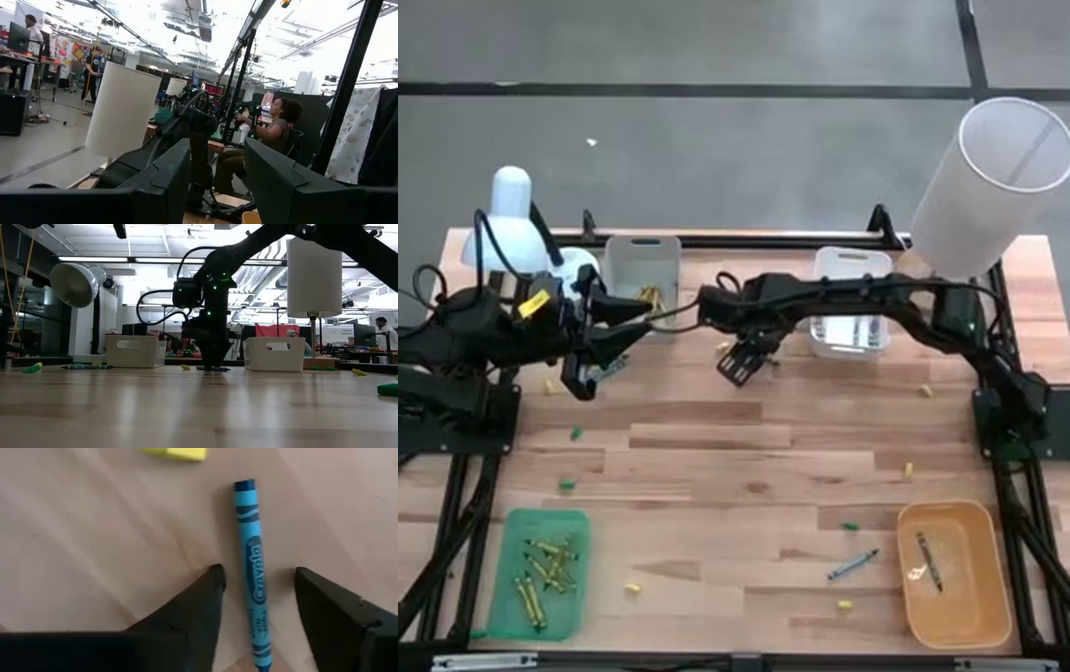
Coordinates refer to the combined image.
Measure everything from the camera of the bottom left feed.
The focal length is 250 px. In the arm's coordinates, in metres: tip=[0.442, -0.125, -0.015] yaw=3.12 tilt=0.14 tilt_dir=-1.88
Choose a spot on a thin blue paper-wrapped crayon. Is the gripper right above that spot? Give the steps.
Thin blue paper-wrapped crayon: pixel (252, 562)
Where the gripper would land: (262, 577)
Gap right in the picture ≈ -0.005 m
Gap up in the picture ≈ 0.013 m
Picture right, in the arm's axes = (cos(yaw), sin(yaw)) = (cos(3.12), sin(3.12)) = (-1.000, 0.022)
Picture up, in the arm's axes = (-sin(yaw), cos(yaw)) = (-0.022, -1.000)
Move = gap right × picture right + gap up × picture up = -0.005 × (-1.000, 0.022) + 0.013 × (-0.022, -1.000) = (0.005, -0.013) m
New position = tip + move = (0.442, -0.125) + (0.005, -0.013) = (0.447, -0.138) m
Length of the move = √(0.005² + (-0.013)²) = 0.014 m
Lined up (within 0.02 m)? 0.014 < 0.02, so yes
